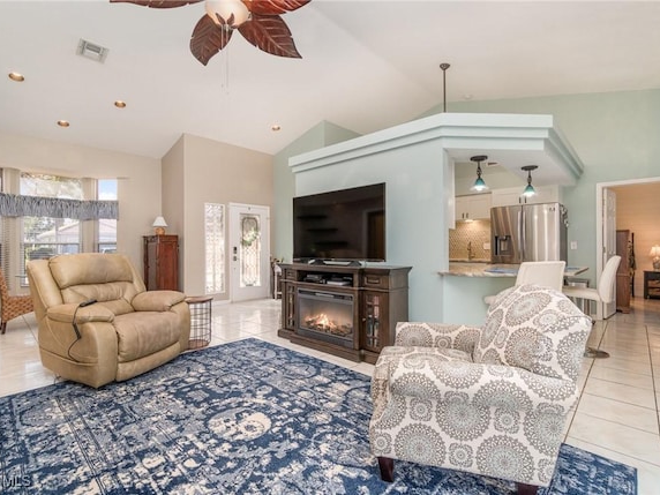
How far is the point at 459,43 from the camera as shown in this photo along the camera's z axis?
12.9ft

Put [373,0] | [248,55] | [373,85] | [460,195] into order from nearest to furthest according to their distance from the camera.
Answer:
[373,0], [248,55], [373,85], [460,195]

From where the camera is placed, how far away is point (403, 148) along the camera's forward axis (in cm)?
361

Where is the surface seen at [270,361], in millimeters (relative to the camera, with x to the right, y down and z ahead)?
(-592, 1134, 3197)

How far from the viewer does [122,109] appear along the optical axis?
16.0 feet

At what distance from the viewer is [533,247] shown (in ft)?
17.2

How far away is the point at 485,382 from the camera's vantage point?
1349 millimetres

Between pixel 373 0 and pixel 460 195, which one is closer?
pixel 373 0

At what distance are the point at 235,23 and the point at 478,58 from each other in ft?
11.4

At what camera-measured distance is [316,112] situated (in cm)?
585

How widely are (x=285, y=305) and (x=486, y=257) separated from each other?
4552mm

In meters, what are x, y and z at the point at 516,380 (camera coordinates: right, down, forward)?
(0.75, 0.54, 1.34)

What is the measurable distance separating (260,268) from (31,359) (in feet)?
14.0

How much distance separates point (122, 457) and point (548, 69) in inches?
236

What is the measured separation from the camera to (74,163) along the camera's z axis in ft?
18.1

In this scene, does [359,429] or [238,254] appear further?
[238,254]

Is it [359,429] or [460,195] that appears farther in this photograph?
[460,195]

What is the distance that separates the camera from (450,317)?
3.37m

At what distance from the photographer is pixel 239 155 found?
6.69 metres

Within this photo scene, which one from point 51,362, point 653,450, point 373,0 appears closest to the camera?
point 653,450

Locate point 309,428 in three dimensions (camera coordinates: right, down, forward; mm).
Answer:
(-128, 1131, 2018)

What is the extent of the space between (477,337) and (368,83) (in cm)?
445

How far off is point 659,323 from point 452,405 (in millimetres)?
5414
